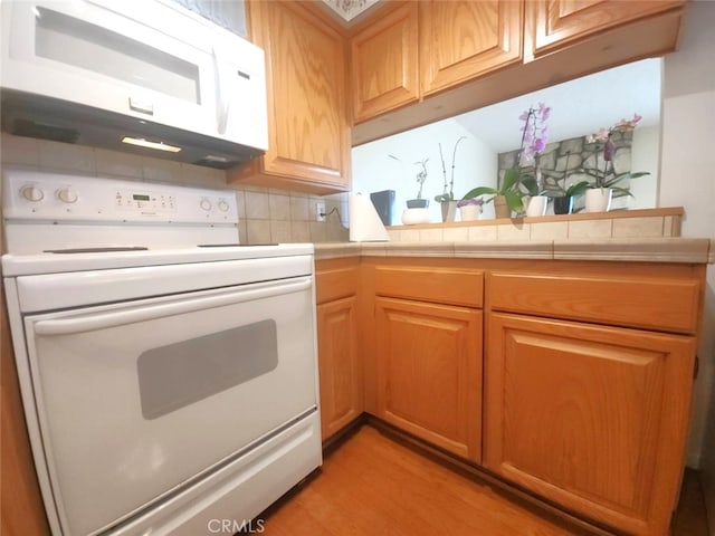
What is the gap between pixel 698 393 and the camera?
3.44 feet

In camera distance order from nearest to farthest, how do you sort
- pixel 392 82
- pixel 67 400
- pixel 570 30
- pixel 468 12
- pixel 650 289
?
pixel 67 400 < pixel 650 289 < pixel 570 30 < pixel 468 12 < pixel 392 82

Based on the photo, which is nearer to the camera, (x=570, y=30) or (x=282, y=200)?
(x=570, y=30)

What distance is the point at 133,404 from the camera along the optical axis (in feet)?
2.02

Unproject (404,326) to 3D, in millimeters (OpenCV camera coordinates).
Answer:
(192, 237, 1157)

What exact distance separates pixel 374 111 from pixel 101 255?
49.8 inches

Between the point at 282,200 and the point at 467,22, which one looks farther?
the point at 282,200

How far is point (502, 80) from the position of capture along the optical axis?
1.15m

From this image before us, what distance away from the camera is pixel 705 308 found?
39.9 inches

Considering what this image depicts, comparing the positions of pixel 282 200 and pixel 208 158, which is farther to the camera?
pixel 282 200

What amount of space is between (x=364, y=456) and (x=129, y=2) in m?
1.67

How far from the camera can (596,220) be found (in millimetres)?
1152

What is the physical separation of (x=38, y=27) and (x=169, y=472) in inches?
42.5

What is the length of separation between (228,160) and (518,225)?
1297 mm

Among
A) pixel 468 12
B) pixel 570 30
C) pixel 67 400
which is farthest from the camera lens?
pixel 468 12

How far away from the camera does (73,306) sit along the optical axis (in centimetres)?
53

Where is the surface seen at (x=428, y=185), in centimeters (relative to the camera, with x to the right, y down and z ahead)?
(53, -62, 215)

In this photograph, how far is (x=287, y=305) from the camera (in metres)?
0.92

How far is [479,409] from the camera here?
0.98 m

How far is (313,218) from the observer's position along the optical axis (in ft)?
5.31

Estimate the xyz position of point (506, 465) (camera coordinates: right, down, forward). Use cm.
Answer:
(49, 65, 95)

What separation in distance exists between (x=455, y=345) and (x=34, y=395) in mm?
1059

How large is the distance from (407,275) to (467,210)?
24.6 inches
